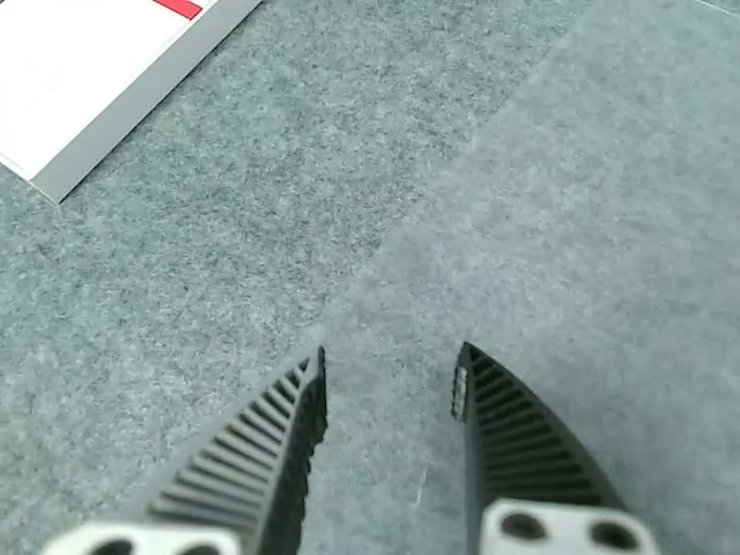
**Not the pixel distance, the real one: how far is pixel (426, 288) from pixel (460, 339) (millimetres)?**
Approx. 26 mm.

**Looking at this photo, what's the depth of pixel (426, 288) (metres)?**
Approx. 0.224 m.

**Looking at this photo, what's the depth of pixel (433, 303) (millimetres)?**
Approx. 222 mm.

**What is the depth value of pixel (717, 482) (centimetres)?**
Approx. 19.1 cm.

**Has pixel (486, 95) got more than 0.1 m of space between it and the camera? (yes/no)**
Yes.

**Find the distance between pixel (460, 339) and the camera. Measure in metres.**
Approx. 0.215 m.

